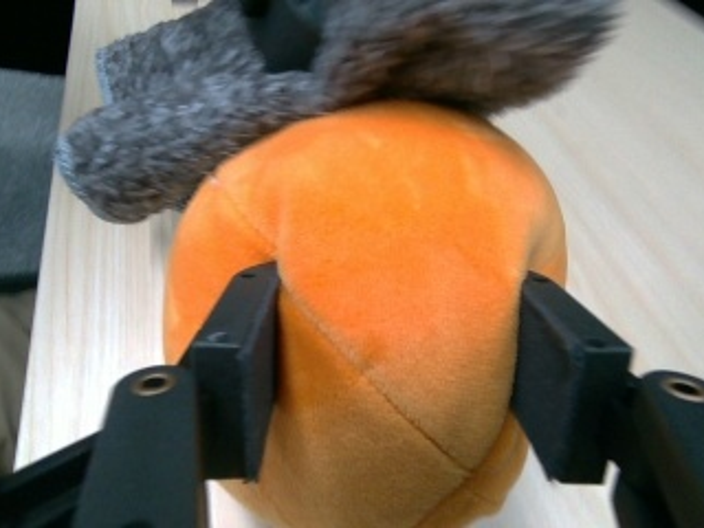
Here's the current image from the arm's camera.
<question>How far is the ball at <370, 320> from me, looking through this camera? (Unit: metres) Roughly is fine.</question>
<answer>Around 0.08 metres.</answer>
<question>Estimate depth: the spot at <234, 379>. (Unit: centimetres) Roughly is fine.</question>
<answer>Around 7 centimetres.</answer>
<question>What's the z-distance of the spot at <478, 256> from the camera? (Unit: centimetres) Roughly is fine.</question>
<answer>Around 9 centimetres.</answer>
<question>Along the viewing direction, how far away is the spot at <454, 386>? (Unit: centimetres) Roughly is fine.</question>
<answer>Around 8 centimetres.</answer>
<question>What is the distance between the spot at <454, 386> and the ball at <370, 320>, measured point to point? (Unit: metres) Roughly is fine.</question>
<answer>Around 0.02 metres.</answer>
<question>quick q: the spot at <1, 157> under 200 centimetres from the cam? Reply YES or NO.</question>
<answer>YES.</answer>
